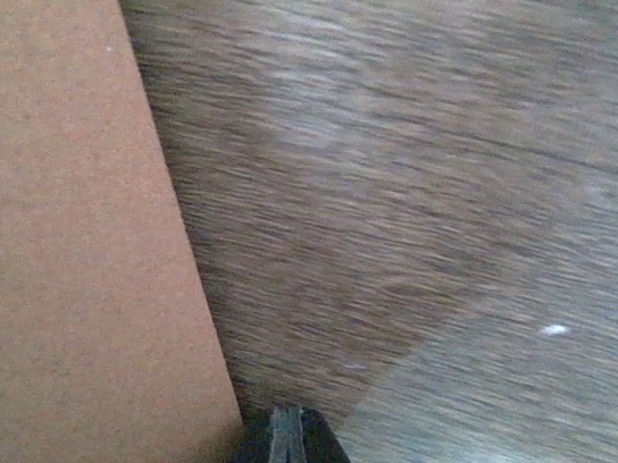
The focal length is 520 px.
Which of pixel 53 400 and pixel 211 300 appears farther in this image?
pixel 211 300

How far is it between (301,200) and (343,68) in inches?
0.78

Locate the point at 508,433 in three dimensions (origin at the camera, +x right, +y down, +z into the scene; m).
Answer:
(0.033, 0.033, 0.085)

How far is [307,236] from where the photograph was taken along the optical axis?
0.080m

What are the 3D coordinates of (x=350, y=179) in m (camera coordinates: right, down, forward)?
(0.006, -0.007, 0.076)

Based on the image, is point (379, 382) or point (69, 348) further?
point (379, 382)

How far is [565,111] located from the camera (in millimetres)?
67

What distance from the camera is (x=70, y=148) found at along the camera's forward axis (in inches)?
2.38

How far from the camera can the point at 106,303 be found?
0.065 meters

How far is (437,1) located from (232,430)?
0.240 ft

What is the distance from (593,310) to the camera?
7.5 centimetres

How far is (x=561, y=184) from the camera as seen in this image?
0.229 ft

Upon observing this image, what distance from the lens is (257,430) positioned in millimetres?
80

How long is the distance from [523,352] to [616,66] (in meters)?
0.041

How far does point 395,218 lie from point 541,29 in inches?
1.17

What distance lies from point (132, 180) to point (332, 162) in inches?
1.10

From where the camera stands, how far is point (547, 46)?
0.065 metres

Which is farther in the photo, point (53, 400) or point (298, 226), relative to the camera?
point (298, 226)

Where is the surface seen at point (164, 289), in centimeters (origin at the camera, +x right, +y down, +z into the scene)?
(-2.1, 0.8, 7.4)

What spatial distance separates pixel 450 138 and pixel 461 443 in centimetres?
5.2

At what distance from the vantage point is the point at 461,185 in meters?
0.073
